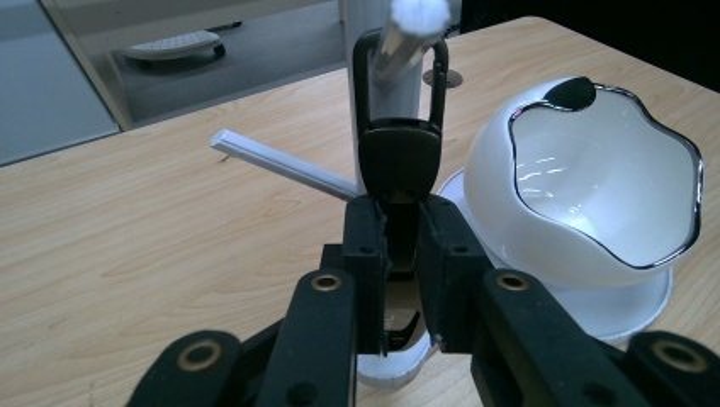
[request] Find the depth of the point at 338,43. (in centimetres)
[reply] 177.3 cm.
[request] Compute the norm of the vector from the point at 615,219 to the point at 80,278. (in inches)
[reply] 15.3 in.
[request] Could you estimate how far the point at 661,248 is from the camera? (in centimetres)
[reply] 20.9 cm.
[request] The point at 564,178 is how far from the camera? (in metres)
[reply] 0.275 m.
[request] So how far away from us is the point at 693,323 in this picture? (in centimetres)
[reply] 24.1 cm.
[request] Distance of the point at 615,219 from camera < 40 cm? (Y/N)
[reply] Y.
